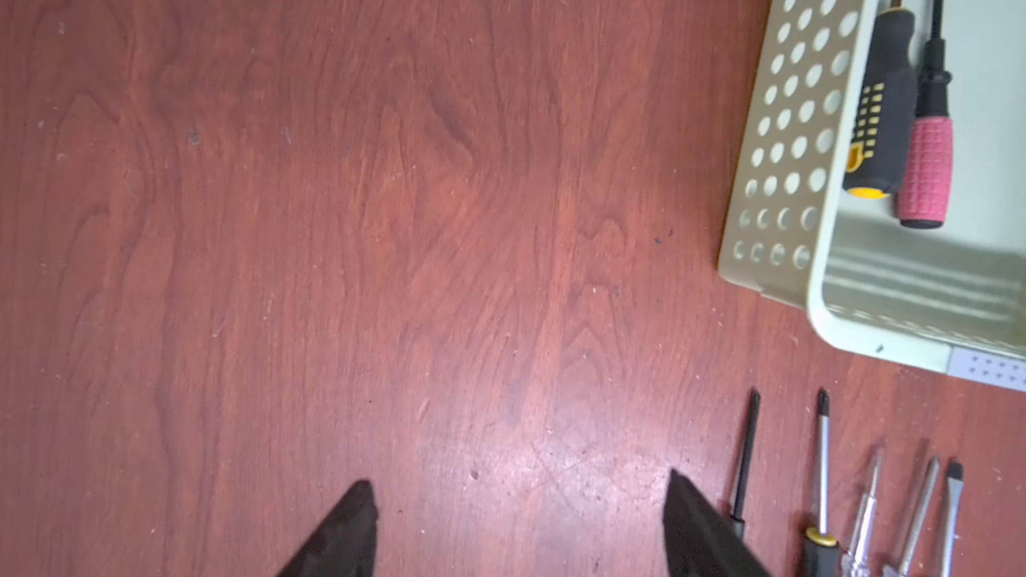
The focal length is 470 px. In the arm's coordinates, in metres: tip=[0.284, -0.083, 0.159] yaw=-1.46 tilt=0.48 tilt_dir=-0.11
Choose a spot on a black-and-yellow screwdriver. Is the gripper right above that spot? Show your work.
Black-and-yellow screwdriver: pixel (817, 575)
Going straight down, the gripper lands at: (487, 333)
Offset right in the image: about 0.182 m
Offset up in the image: about -0.128 m
Image right, in the arm's axes = (cos(yaw), sin(yaw)) = (cos(-1.46), sin(-1.46)) = (0.111, -0.994)
Image up, in the arm's axes = (-sin(yaw), cos(yaw)) = (0.994, 0.111)
Move = offset right * image right + offset up * image up = 0.182 * (0.111, -0.994) + (-0.128) * (0.994, 0.111) = (-0.107, -0.195) m
New position = tip + move = (0.284, -0.083) + (-0.107, -0.195) = (0.177, -0.278) m
Length of the move = sqrt((-0.107)^2 + (-0.195)^2) = 0.222 m
Lined up (within 0.02 m)? 0.222 >= 0.02, so no
